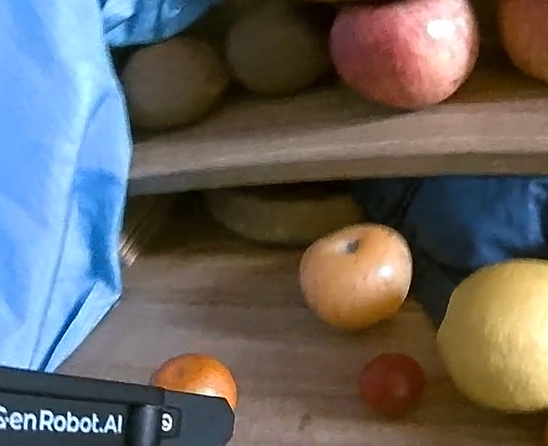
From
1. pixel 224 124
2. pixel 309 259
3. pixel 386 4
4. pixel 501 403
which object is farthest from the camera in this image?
pixel 224 124

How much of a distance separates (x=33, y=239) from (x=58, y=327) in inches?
2.47

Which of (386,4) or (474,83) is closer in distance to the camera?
(386,4)

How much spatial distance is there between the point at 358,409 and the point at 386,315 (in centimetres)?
4.3

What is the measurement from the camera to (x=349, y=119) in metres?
0.276

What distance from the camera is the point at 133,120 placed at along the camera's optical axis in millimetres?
325

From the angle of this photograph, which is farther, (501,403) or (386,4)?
(386,4)

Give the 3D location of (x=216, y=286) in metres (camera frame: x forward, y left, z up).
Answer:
(0.325, 0.031, -0.034)

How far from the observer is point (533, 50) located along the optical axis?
22.7cm

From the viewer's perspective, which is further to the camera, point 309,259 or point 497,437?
point 309,259

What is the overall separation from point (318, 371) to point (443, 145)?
0.111 metres

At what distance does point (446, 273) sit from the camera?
251 millimetres

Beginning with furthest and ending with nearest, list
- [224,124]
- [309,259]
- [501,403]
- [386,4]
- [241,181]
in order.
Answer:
[224,124] → [241,181] → [309,259] → [386,4] → [501,403]

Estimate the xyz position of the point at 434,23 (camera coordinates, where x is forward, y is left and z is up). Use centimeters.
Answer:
(22.9, -6.1, 8.3)

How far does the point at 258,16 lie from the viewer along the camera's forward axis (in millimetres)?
297

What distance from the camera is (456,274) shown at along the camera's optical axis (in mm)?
247

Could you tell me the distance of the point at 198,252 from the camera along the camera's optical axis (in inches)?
14.02

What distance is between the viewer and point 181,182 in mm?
303

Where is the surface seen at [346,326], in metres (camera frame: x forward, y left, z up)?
(0.253, -0.031, -0.044)

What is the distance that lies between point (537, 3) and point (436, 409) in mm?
170

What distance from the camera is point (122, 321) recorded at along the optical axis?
0.332 meters

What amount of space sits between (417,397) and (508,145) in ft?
0.350

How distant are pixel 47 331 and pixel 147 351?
5.8cm
